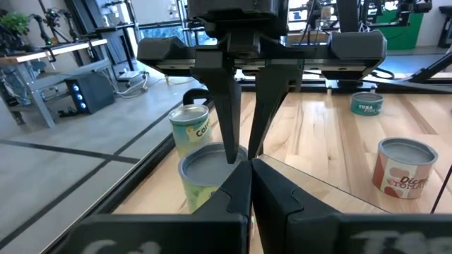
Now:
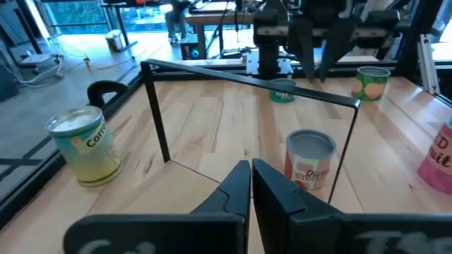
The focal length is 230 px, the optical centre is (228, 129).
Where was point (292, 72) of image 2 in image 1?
[375, 87]
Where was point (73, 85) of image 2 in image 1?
[153, 97]
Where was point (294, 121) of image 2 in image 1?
[380, 132]
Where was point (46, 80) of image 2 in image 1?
[135, 92]
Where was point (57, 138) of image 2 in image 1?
[176, 126]
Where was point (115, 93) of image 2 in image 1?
[205, 99]
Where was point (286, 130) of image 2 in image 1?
[371, 140]
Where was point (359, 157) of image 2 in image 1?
out of view
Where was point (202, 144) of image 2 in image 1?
[285, 147]
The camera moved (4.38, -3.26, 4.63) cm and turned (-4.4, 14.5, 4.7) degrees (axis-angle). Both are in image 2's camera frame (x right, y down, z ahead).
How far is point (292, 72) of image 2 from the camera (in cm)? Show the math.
In image 1: (375, 87)
Lens distortion: small
Corrected for the turn = (375, 87) rotated by (4.4, -14.5, -4.7) degrees = (301, 66)
Parallax in x = 301 - 292 = 9 px, too small to triangulate
Depth ≈ 62.2 cm
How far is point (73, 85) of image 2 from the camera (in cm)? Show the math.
In image 1: (153, 97)
Lens distortion: small
Corrected for the turn = (153, 97) rotated by (4.4, -14.5, -4.7) degrees = (76, 83)
Parallax in x = 76 - 73 = 3 px, too small to triangulate
Depth ≈ 289.8 cm
